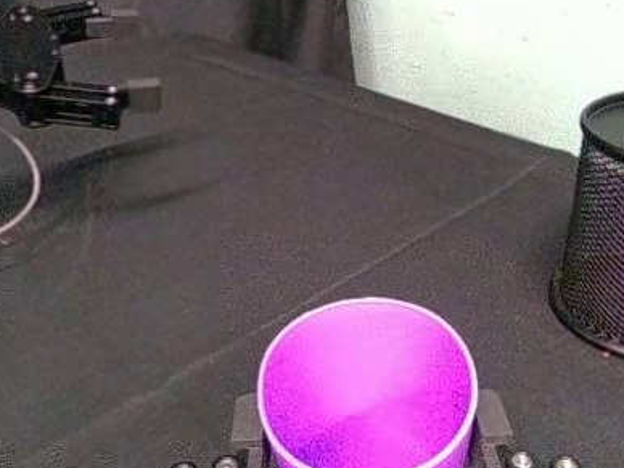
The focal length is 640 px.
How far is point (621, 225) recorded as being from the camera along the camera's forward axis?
0.847ft

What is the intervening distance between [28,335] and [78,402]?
0.063m

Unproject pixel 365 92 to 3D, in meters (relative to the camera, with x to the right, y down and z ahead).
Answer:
(0.052, -0.137, 0.608)

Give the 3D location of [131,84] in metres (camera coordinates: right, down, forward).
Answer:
(-0.102, -0.085, 0.357)

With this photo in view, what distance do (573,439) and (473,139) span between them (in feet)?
0.974

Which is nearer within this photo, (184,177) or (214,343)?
(214,343)

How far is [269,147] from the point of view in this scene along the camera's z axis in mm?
511

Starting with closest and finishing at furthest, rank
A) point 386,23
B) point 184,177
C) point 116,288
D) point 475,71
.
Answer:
1. point 116,288
2. point 184,177
3. point 475,71
4. point 386,23

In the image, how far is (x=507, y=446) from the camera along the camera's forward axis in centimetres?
14.8

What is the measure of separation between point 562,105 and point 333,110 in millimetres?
343

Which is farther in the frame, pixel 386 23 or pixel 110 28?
pixel 386 23

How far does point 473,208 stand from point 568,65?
0.421m

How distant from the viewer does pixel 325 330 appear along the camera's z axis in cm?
17.0

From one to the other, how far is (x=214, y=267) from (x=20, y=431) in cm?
13.5

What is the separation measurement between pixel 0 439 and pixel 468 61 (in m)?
0.751

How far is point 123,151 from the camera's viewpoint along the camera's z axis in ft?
1.715

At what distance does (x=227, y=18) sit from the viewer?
879mm

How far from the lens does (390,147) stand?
1.625 ft

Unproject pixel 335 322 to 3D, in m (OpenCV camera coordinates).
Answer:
(0.006, 0.023, 0.170)

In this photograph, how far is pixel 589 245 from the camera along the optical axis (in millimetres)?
279

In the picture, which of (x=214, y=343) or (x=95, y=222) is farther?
(x=95, y=222)

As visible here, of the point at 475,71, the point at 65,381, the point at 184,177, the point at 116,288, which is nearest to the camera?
the point at 65,381

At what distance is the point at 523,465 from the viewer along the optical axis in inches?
5.60
